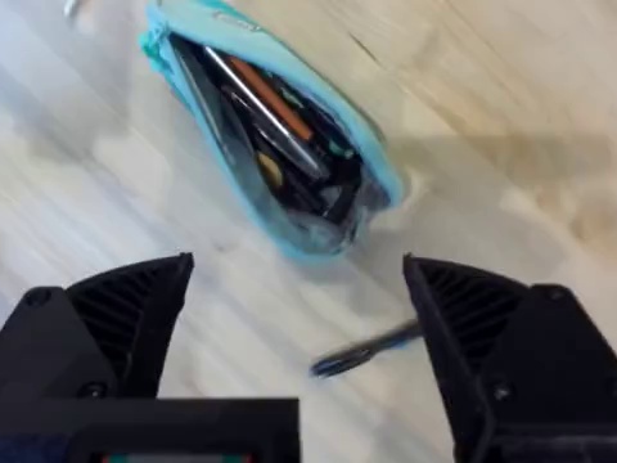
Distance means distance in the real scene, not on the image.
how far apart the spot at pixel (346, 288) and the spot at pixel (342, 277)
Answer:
0.4 inches
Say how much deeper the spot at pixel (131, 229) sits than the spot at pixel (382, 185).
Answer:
4.3 inches
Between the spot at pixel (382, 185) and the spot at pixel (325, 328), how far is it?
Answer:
6.2 inches
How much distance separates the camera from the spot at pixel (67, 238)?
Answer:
17.7 inches
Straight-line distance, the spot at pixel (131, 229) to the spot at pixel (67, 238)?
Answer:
2.7 inches
